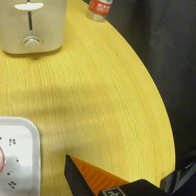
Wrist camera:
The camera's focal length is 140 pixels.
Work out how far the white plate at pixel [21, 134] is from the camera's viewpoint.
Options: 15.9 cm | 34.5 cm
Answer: 15.9 cm
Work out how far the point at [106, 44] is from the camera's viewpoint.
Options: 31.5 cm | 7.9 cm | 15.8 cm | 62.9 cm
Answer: 31.5 cm
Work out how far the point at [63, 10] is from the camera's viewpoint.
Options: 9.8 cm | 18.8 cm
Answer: 18.8 cm
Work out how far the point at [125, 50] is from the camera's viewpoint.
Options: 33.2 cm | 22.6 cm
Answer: 33.2 cm
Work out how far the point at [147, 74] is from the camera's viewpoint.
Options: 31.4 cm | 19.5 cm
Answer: 31.4 cm
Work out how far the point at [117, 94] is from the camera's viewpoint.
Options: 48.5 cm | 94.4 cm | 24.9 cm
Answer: 24.9 cm
